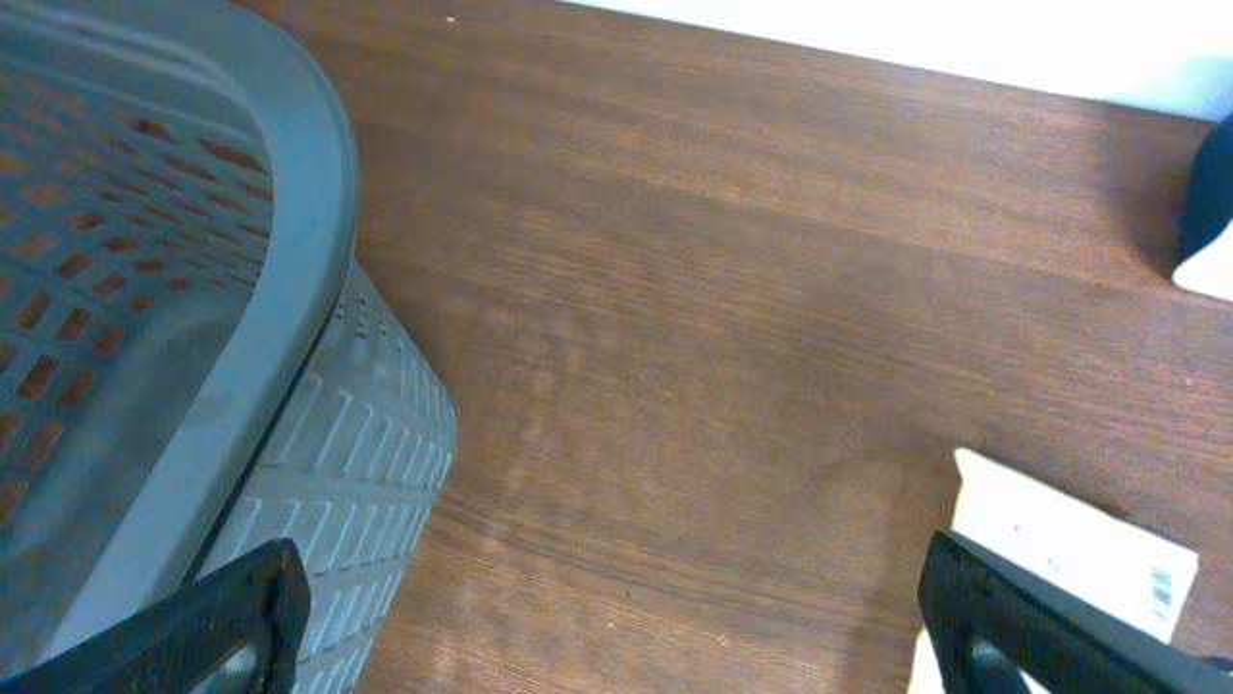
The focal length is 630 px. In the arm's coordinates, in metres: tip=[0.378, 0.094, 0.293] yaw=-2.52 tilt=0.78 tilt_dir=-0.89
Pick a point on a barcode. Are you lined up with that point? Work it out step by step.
Barcode: at (1162, 579)
Going straight down, the gripper lands at: (646, 560)
Gap right in the picture ~ 0.286 m
Gap up in the picture ~ -0.009 m
Picture right, in the arm's axes = (cos(yaw), sin(yaw)) = (cos(-2.52), sin(-2.52)) = (-0.813, -0.582)
Picture up, in the arm's axes = (-sin(yaw), cos(yaw)) = (0.582, -0.813)
Move = gap right * picture right + gap up * picture up = 0.286 * (-0.813, -0.582) + (-0.009) * (0.582, -0.813) = (-0.238, -0.159) m
Goal = tip + move = (0.378, 0.094) + (-0.238, -0.159) = (0.140, -0.065) m
Length of the move = sqrt((-0.238)**2 + (-0.159)**2) = 0.286 m
Lined up (within 0.02 m)? 0.286 >= 0.02, so no
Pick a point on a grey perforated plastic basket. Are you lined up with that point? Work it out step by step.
Grey perforated plastic basket: at (224, 307)
Going straight down, the gripper lands at: (646, 560)
Gap right in the picture ~ -0.278 m
Gap up in the picture ~ 0.157 m
Picture right, in the arm's axes = (cos(yaw), sin(yaw)) = (cos(-2.52), sin(-2.52)) = (-0.813, -0.582)
Picture up, in the arm's axes = (-sin(yaw), cos(yaw)) = (0.582, -0.813)
Move = gap right * picture right + gap up * picture up = -0.278 * (-0.813, -0.582) + 0.157 * (0.582, -0.813) = (0.317, 0.034) m
Goal = tip + move = (0.378, 0.094) + (0.317, 0.034) = (0.695, 0.128) m
Length of the move = sqrt(0.317**2 + 0.034**2) = 0.319 m
Lined up (within 0.02 m)? 0.319 >= 0.02, so no
